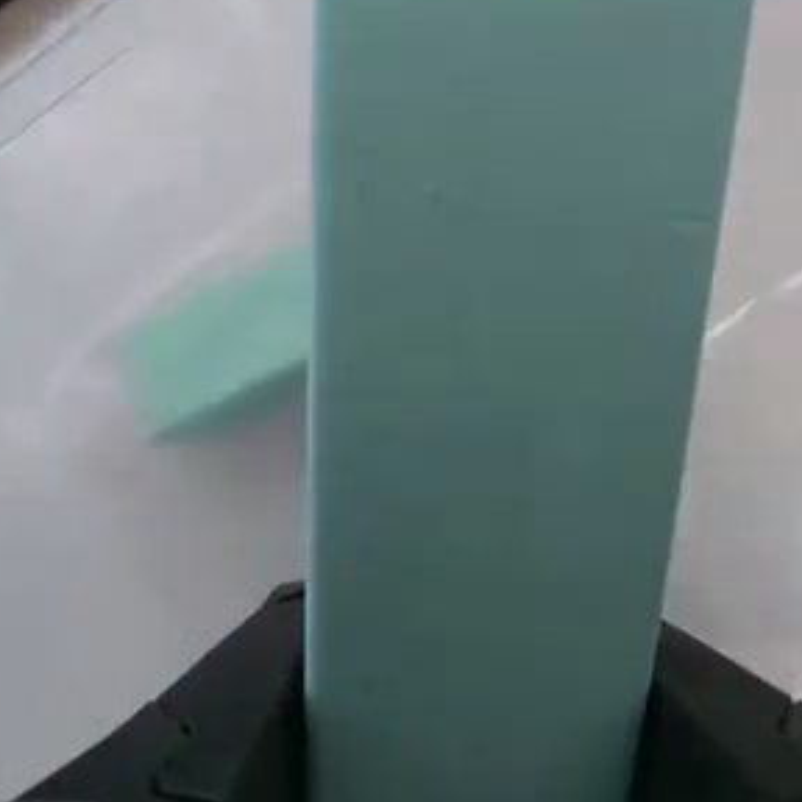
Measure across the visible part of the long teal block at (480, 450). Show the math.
Physical size: about 3.0 cm
Edges: (309, 448), (682, 453)
Size in pixels = sqrt((682 - 309)^2 + (453 - 448)^2) = 373 px
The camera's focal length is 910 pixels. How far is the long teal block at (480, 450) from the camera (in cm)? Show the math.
Distance from the camera = focal length * physical size / size in pixels = 910 * 3.0 / 373 = 7.3 cm
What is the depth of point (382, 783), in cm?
8.2
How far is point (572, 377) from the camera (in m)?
0.07
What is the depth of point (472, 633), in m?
0.08
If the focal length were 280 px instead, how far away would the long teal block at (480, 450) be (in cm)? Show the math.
Distance from the camera = focal length * physical size / size in pixels = 280 * 3.0 / 373 = 2.3 cm
